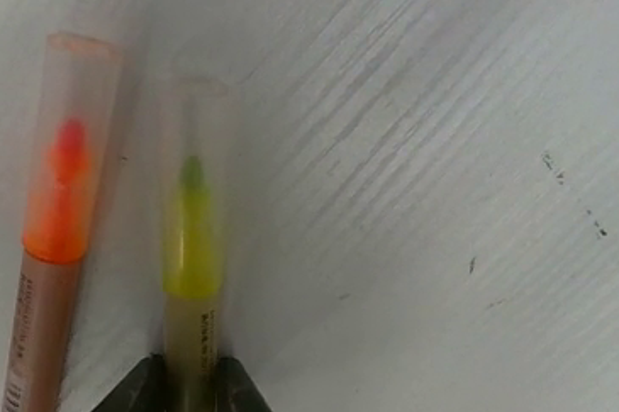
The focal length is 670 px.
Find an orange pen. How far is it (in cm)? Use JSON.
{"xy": [83, 66], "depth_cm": 11.4}
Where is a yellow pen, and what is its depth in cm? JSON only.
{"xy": [200, 105], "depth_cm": 11.8}
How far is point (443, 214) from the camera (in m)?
0.129
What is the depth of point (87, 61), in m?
0.114
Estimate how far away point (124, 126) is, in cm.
12.0
